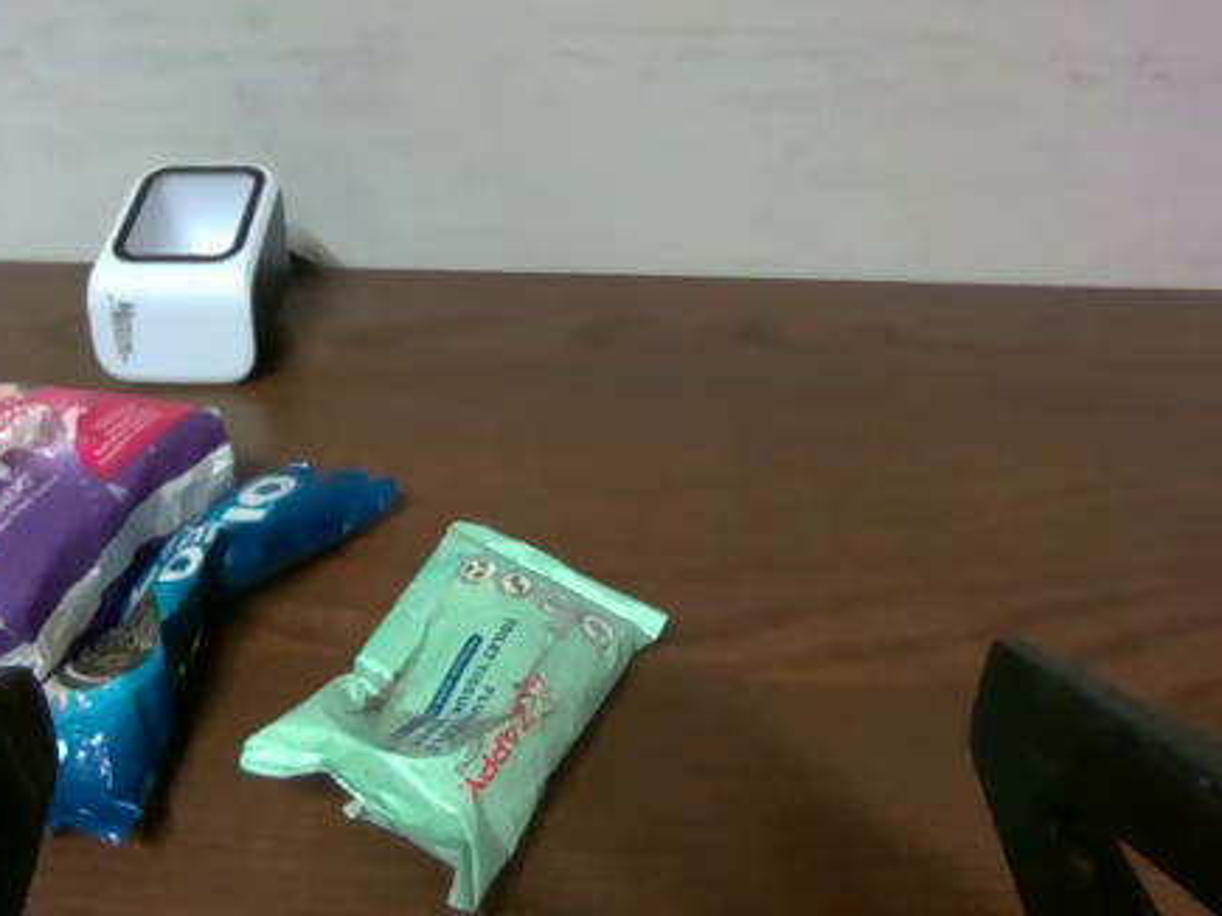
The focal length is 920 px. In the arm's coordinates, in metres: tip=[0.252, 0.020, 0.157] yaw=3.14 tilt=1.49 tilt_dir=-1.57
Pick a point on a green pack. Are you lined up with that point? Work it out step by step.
Green pack: at (442, 729)
Spot straight below the gripper: below the image
Offset right in the image ≈ -0.018 m
Offset up in the image ≈ 0.114 m
Image right, in the arm's axes = (cos(yaw), sin(yaw)) = (cos(3.14), sin(3.14)) = (-1.000, 0.002)
Image up, in the arm's axes = (-sin(yaw), cos(yaw)) = (-0.002, -1.000)
Move = offset right × image right + offset up × image up = -0.018 × (-1.000, 0.002) + 0.114 × (-0.002, -1.000) = (0.018, -0.114) m
New position = tip + move = (0.252, 0.020) + (0.018, -0.114) = (0.270, -0.094) m
Length of the move = √(0.018² + (-0.114)²) = 0.115 m
Lined up (within 0.02 m)? 0.115 ≥ 0.02, so no
